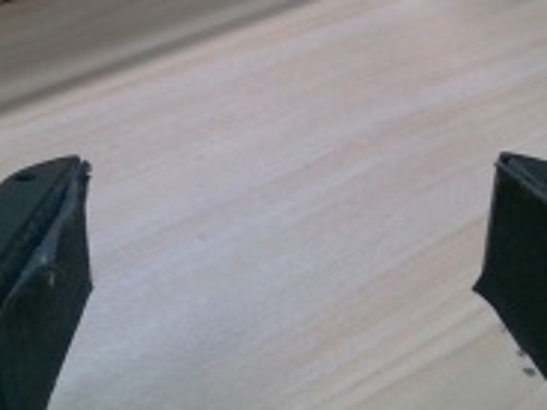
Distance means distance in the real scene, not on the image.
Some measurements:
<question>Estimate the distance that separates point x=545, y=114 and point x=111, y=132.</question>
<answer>~15.1 cm.</answer>
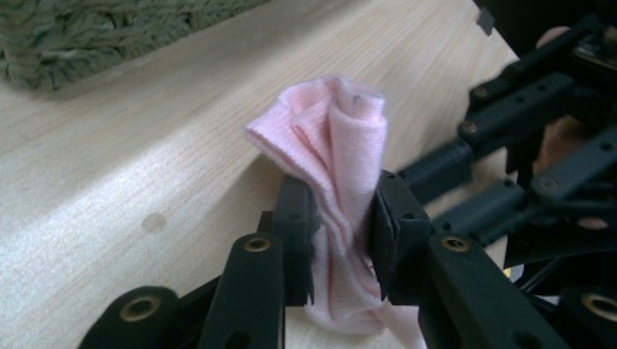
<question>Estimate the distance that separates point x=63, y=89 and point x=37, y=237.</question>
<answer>~4.5 cm.</answer>
